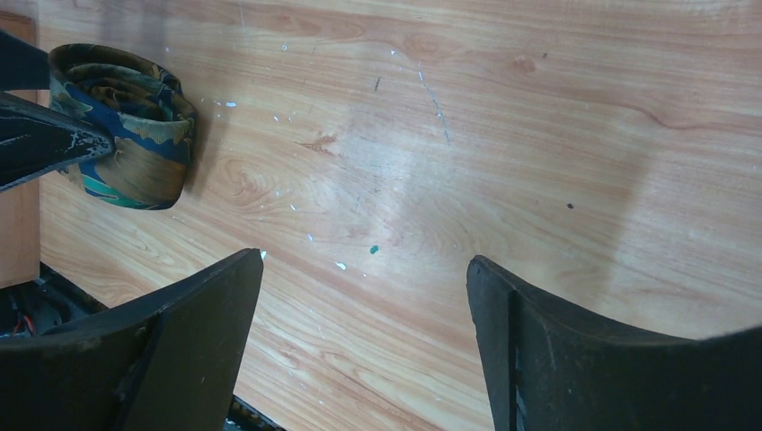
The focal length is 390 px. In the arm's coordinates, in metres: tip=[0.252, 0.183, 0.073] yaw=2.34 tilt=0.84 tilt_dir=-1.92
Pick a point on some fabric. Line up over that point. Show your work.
Fabric: at (115, 90)
Where the gripper would land: (417, 233)
Error right in the image: about -0.186 m
Error up in the image: about 0.084 m
Image right, in the arm's axes = (cos(yaw), sin(yaw)) = (cos(2.34), sin(2.34)) = (-0.696, 0.718)
Image up, in the arm's axes = (-sin(yaw), cos(yaw)) = (-0.718, -0.696)
Move = error right * image right + error up * image up = -0.186 * (-0.696, 0.718) + 0.084 * (-0.718, -0.696) = (0.069, -0.192) m
Target = tip + move = (0.252, 0.183) + (0.069, -0.192) = (0.321, -0.009) m
Distance to move = sqrt(0.069^2 + (-0.192)^2) = 0.204 m
Already lined up (within 0.02 m)? 0.204 >= 0.02, so no
